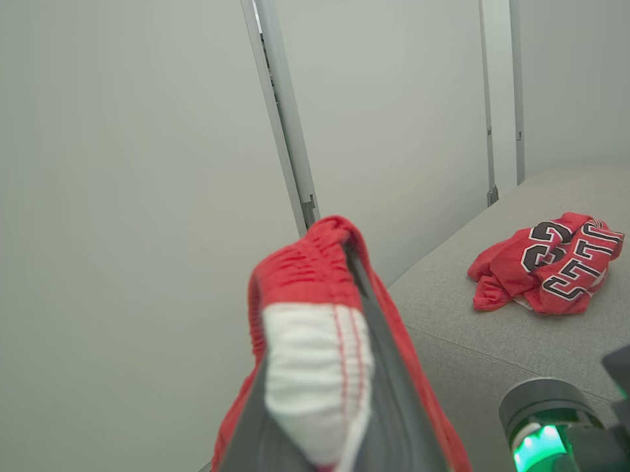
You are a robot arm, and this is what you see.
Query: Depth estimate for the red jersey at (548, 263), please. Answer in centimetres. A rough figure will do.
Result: About 40 cm from the camera.
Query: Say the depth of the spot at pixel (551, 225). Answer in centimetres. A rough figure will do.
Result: Maybe 42 cm.
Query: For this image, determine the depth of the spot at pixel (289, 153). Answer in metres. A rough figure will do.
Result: About 0.72 m.
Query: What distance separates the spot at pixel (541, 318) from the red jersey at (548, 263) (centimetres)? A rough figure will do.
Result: My estimate is 7 cm.
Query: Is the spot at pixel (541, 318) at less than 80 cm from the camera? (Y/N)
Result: Y
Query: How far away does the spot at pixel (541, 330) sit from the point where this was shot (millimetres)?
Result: Close to 386 mm.
